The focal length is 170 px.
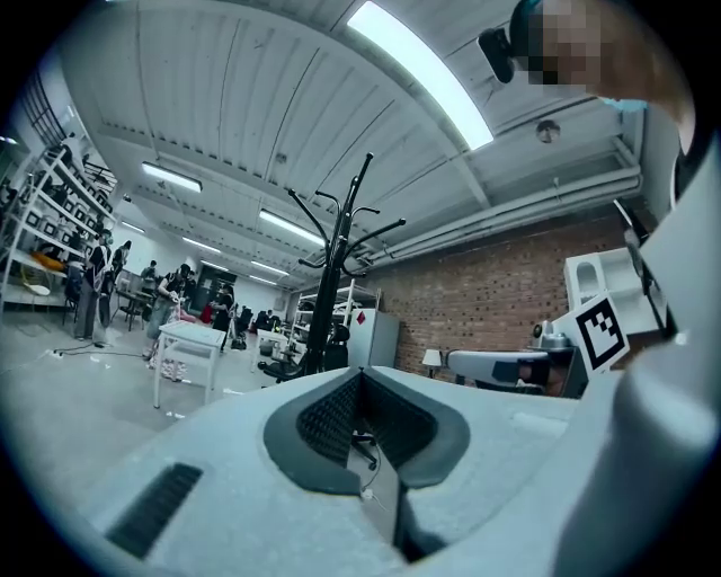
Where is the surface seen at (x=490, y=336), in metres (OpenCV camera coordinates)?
(1.410, 0.564, 1.551)

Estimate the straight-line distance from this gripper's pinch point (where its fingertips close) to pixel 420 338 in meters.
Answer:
2.394

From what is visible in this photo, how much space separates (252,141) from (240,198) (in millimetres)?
1387

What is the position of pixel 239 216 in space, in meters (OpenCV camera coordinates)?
(-2.599, -1.451, 3.040)

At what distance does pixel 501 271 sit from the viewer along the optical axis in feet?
5.346

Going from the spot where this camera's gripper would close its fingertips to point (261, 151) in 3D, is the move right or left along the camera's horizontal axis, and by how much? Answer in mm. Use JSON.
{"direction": "left", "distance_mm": 1221}

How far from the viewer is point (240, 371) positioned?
2.664 m

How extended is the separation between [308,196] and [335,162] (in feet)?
2.615

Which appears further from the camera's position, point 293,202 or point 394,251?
point 394,251

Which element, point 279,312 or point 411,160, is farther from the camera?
point 279,312

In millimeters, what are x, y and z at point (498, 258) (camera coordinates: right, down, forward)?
(1635, -311, 1694)

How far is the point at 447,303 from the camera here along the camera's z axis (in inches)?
82.05

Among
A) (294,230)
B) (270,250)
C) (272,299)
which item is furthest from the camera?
(272,299)

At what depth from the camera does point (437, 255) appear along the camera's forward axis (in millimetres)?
2421

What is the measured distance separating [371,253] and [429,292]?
4.672 ft

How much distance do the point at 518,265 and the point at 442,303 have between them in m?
1.053

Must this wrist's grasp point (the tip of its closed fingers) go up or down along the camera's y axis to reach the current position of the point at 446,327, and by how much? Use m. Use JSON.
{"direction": "down", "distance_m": 0.493}

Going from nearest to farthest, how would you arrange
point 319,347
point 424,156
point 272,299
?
point 319,347, point 424,156, point 272,299

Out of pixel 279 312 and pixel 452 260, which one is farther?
pixel 279 312

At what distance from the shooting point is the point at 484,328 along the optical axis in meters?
1.628

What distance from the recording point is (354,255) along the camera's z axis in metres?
3.494

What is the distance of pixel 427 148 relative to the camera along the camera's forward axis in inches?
53.63

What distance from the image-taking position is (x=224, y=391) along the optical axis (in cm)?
179.7

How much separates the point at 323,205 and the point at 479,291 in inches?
98.31

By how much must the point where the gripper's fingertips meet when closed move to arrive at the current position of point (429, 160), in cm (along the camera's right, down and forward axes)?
(71.6, -136.6, 137.9)

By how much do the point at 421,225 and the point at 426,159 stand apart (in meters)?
1.185

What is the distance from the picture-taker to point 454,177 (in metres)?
1.604
